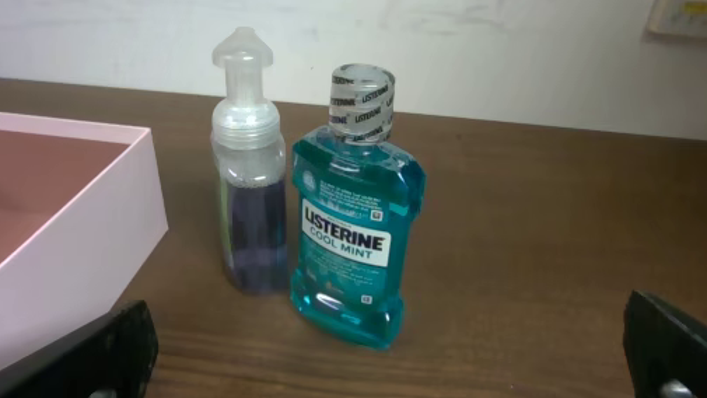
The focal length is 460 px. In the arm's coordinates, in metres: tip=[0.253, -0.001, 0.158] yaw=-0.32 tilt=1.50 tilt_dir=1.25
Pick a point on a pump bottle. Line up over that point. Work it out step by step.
Pump bottle: at (248, 181)
Where the gripper would land: below the picture
Offset right in the picture ≈ -0.071 m
Offset up in the picture ≈ 0.168 m
Picture right, in the arm's axes = (cos(yaw), sin(yaw)) = (cos(-0.32), sin(-0.32)) = (0.949, -0.315)
Picture up, in the arm's axes = (-sin(yaw), cos(yaw)) = (0.315, 0.949)
Move = offset right × picture right + offset up × picture up = -0.071 × (0.949, -0.315) + 0.168 × (0.315, 0.949) = (-0.014, 0.182) m
New position = tip + move = (0.253, -0.001) + (-0.014, 0.182) = (0.239, 0.181) m
Length of the move = √((-0.014)² + 0.182²) = 0.183 m
Lined up before moving (within 0.02 m)? 0.183 ≥ 0.02, so no
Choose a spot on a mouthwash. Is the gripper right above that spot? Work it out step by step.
Mouthwash: at (350, 237)
Where the gripper would land: below the picture
Offset right in the picture ≈ -0.006 m
Offset up in the picture ≈ 0.130 m
Picture right, in the arm's axes = (cos(yaw), sin(yaw)) = (cos(-0.32), sin(-0.32)) = (0.949, -0.315)
Picture up, in the arm's axes = (-sin(yaw), cos(yaw)) = (0.315, 0.949)
Move = offset right × picture right + offset up × picture up = -0.006 × (0.949, -0.315) + 0.130 × (0.315, 0.949) = (0.035, 0.125) m
New position = tip + move = (0.253, -0.001) + (0.035, 0.125) = (0.288, 0.124) m
Length of the move = √(0.035² + 0.125²) = 0.130 m
Lined up (within 0.02 m)? 0.130 ≥ 0.02, so no
